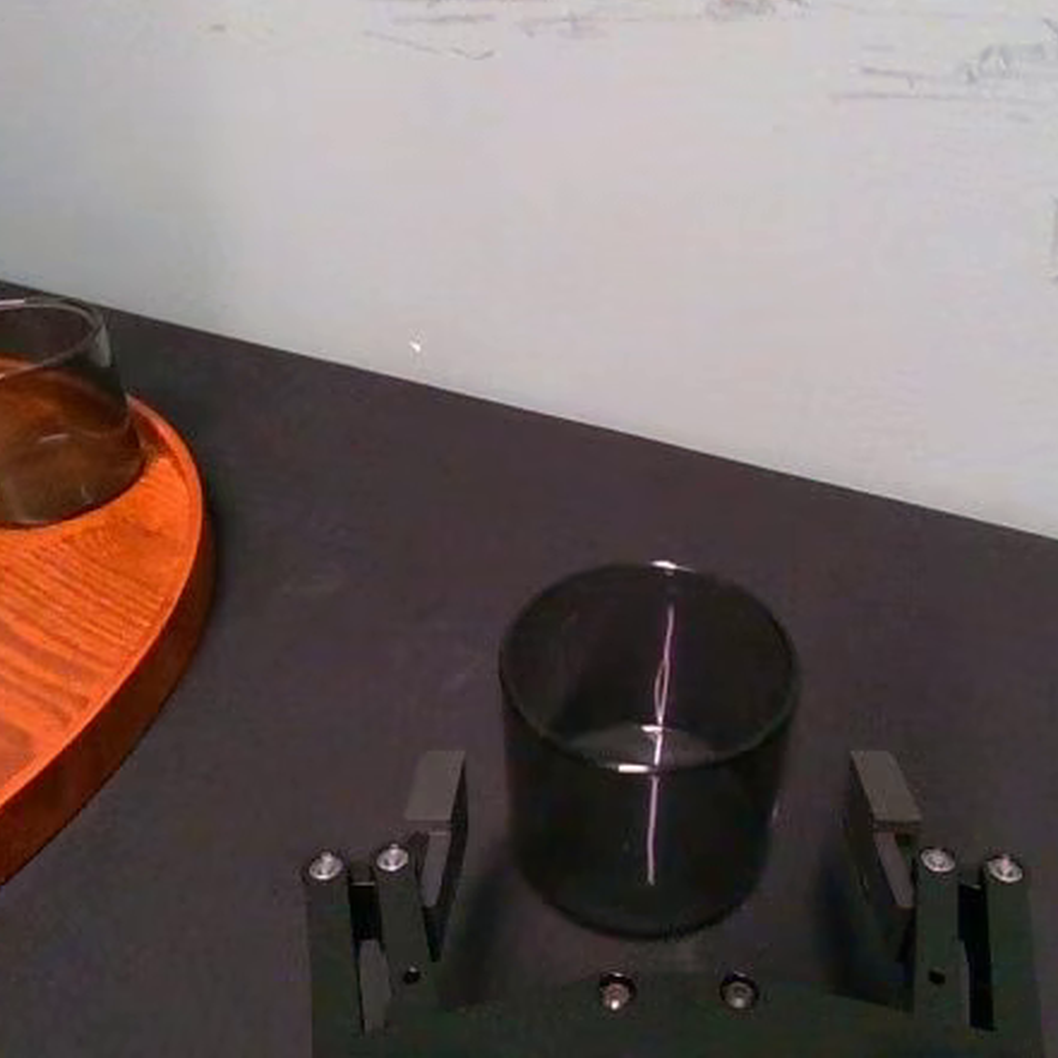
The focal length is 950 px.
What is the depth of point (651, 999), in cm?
12.2
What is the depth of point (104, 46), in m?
0.43
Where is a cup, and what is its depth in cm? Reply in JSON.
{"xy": [648, 675], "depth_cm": 25.3}
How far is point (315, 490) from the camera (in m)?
0.37
